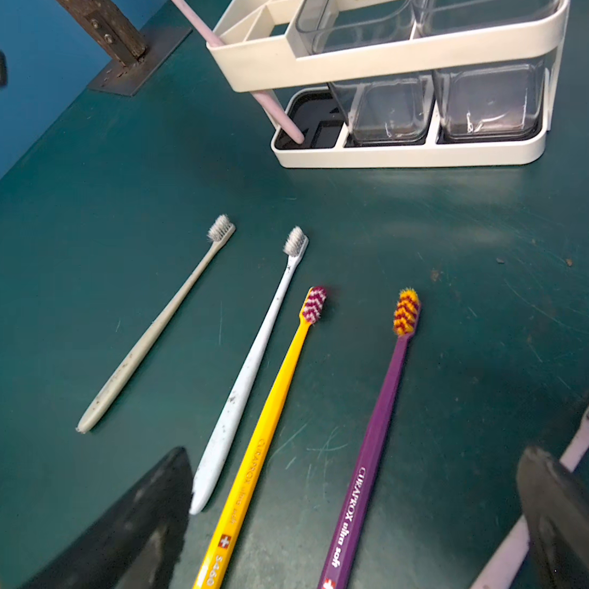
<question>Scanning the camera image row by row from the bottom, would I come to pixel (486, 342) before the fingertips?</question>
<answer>No</answer>
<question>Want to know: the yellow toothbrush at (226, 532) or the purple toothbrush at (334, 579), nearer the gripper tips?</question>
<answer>The purple toothbrush</answer>
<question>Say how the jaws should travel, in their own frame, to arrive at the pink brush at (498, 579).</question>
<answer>Right 6.6 cm, then down 9.9 cm, then forward 2.3 cm</answer>
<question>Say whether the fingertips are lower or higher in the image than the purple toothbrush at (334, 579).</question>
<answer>Higher</answer>
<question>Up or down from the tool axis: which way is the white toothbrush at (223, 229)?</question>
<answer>Down</answer>
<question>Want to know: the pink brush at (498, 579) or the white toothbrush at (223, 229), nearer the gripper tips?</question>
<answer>The pink brush</answer>
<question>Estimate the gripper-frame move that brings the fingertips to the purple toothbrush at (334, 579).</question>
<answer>Left 0.7 cm, then down 11.6 cm, then forward 3.0 cm</answer>
